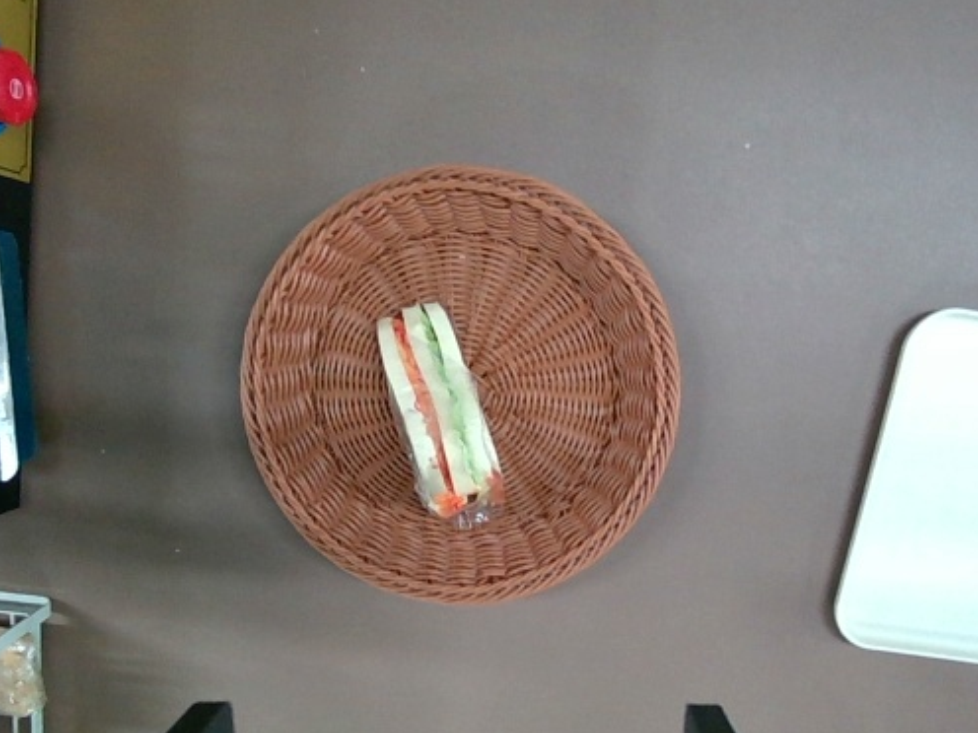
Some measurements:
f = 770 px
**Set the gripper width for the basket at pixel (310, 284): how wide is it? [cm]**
roughly 29.2 cm

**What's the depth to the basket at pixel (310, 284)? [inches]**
roughly 20.1 in

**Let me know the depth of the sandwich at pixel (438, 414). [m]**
roughly 0.474 m

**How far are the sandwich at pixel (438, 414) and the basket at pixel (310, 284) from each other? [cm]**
roughly 13.2 cm

